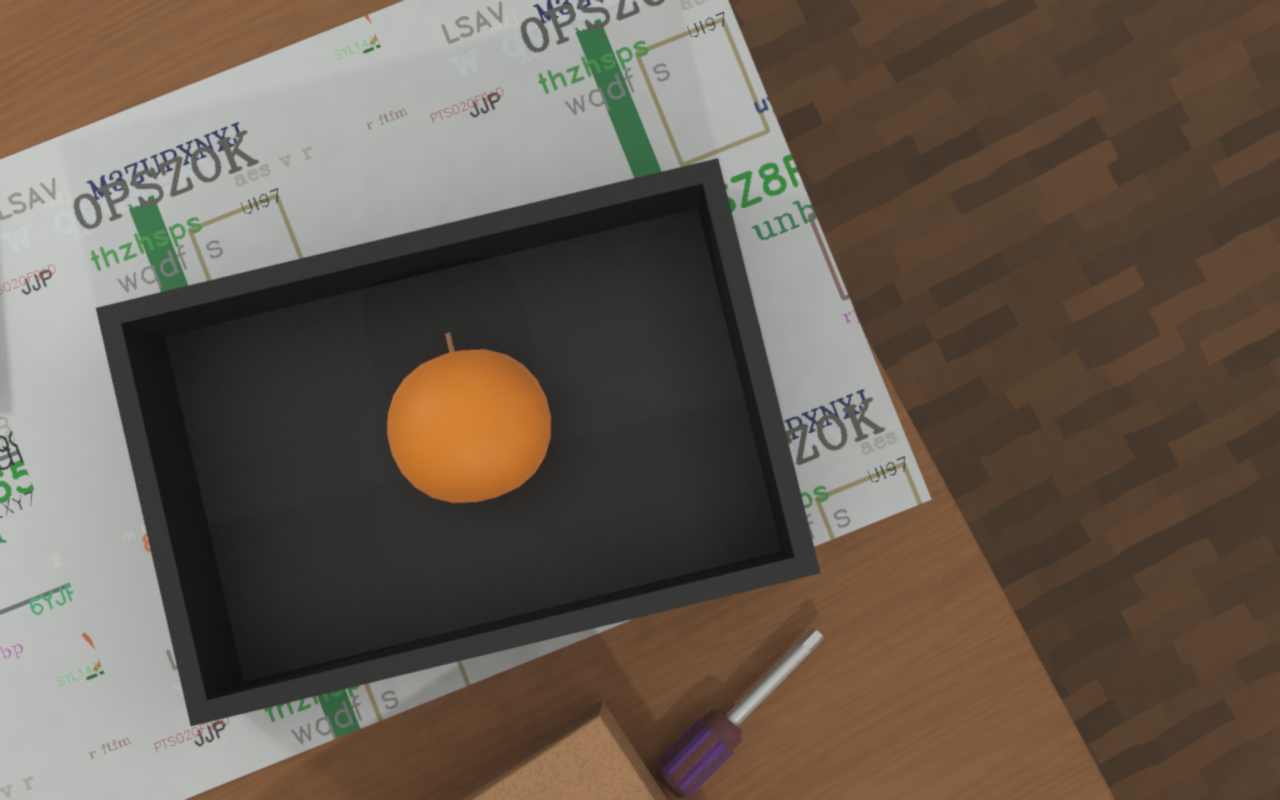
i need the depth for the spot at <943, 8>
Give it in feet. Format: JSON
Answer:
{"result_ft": 5.7}
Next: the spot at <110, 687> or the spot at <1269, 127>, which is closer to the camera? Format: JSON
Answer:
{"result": "spot at <110, 687>"}
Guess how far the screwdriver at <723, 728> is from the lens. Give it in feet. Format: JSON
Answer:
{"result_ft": 2.7}
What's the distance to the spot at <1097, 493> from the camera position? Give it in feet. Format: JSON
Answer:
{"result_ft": 5.6}
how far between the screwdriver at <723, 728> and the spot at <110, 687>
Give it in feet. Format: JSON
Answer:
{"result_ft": 1.0}
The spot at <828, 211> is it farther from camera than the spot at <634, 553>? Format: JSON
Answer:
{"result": true}
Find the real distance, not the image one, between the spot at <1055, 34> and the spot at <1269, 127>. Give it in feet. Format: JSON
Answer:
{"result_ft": 0.8}
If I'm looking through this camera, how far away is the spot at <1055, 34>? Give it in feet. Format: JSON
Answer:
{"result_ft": 5.7}
